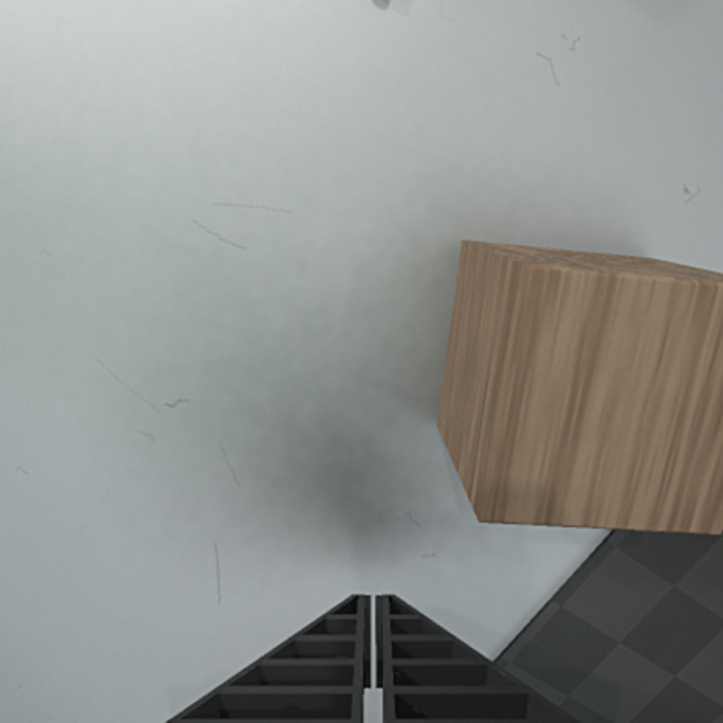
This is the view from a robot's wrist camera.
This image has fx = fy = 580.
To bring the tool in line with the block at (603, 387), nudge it right.
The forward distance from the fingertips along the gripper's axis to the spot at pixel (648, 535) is 1.8 cm.
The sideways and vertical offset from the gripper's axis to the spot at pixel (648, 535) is 7.9 cm right and 1.1 cm up.
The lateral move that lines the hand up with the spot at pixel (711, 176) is 8.2 cm right.
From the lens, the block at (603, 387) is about 10.3 cm away.
